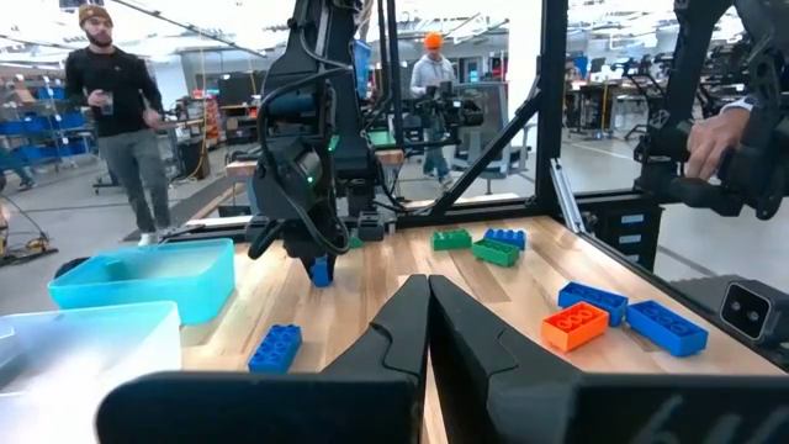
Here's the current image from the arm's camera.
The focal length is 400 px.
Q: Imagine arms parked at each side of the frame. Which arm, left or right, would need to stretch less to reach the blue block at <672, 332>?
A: Right
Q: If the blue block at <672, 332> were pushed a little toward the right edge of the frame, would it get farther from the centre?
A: Yes
